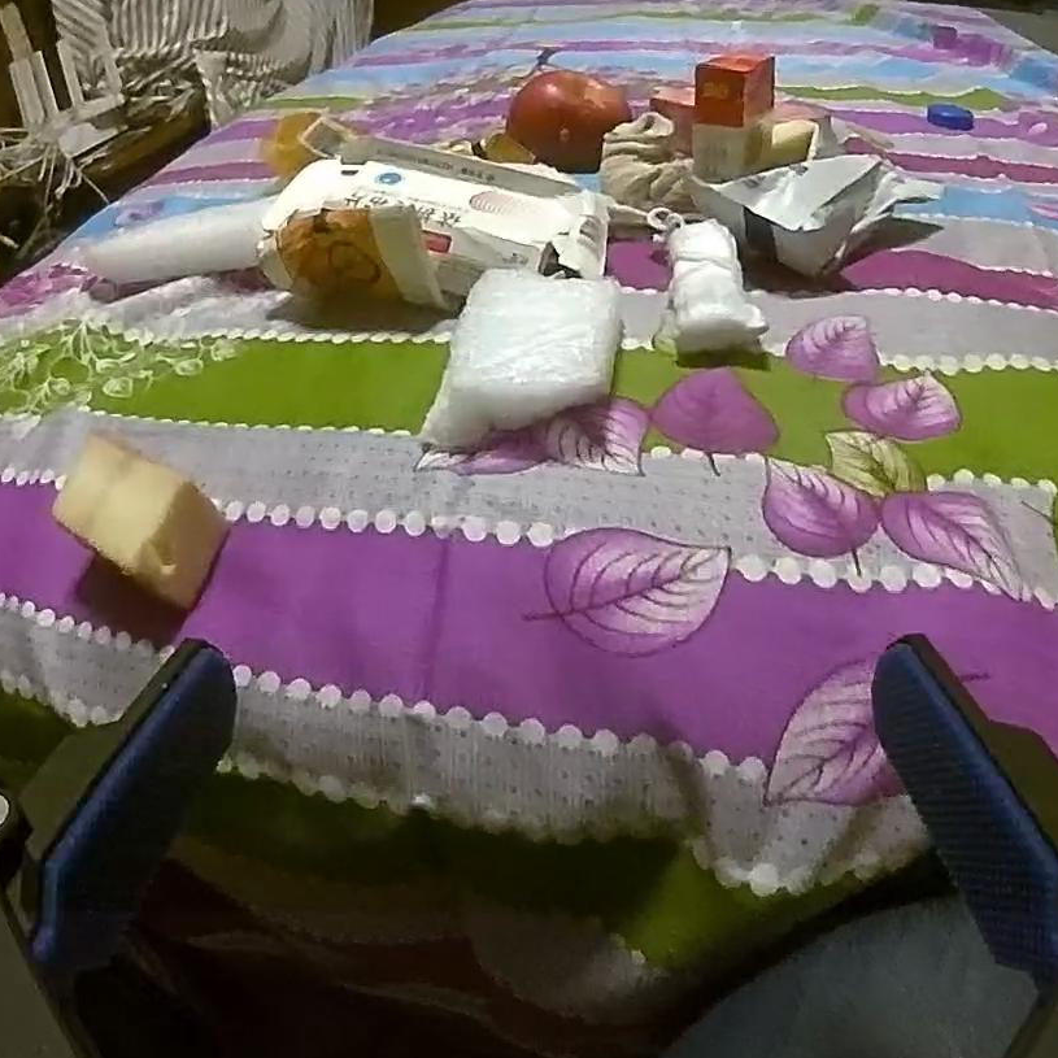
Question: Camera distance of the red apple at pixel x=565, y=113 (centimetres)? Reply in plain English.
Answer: Its depth is about 46.1 cm.

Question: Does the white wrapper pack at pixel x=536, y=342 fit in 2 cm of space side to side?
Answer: no

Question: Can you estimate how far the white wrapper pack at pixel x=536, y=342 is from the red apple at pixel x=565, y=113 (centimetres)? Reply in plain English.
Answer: Around 27.1 cm, point to point.

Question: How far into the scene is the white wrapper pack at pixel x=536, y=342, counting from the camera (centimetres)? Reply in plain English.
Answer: Close to 24.2 cm.

